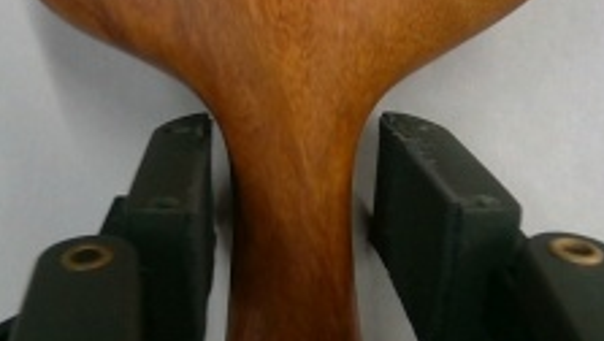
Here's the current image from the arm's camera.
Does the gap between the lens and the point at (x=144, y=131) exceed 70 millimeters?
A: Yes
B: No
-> A
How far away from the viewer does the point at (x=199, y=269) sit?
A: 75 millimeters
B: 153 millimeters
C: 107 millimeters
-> A
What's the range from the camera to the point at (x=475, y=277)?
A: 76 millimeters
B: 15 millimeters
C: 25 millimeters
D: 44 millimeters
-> A
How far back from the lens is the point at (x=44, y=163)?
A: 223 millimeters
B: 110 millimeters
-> B
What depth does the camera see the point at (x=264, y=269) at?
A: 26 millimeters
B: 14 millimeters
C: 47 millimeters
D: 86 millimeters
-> D
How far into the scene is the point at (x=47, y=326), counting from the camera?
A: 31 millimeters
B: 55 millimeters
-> B
